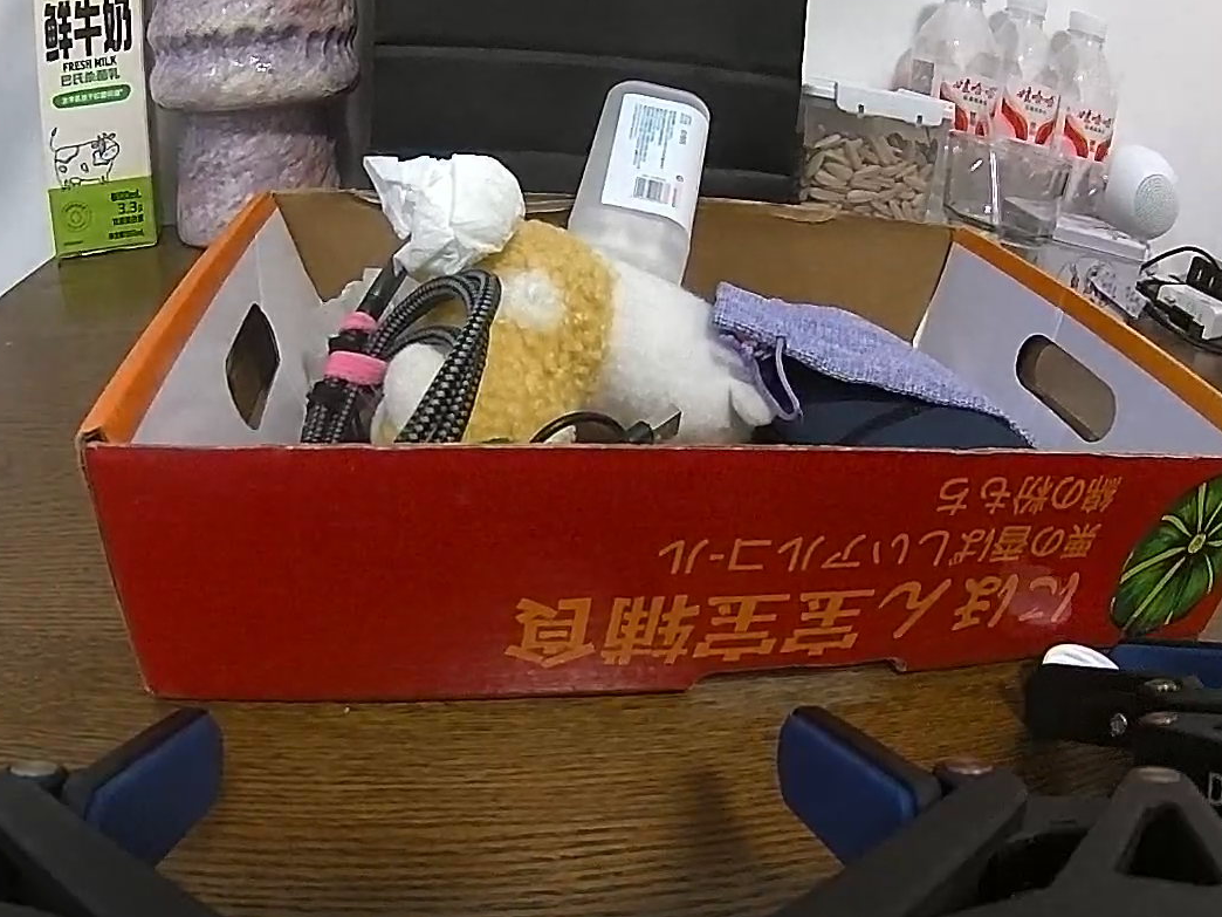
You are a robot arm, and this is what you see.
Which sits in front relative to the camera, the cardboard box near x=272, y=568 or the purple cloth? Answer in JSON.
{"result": "cardboard box"}
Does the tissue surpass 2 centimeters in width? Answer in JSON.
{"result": true}
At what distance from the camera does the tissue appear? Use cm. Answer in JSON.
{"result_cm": 23.5}
